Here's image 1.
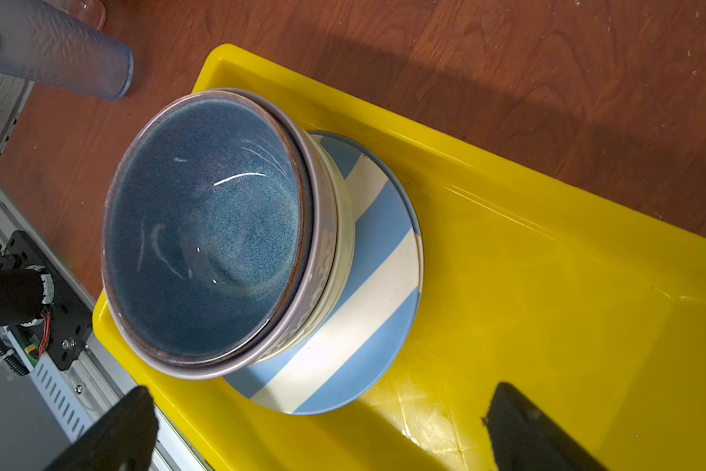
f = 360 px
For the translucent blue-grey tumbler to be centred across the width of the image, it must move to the right.
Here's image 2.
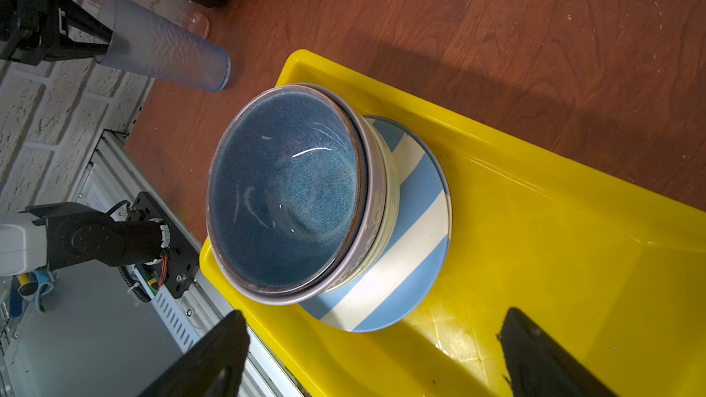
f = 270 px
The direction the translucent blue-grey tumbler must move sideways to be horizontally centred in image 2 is right.
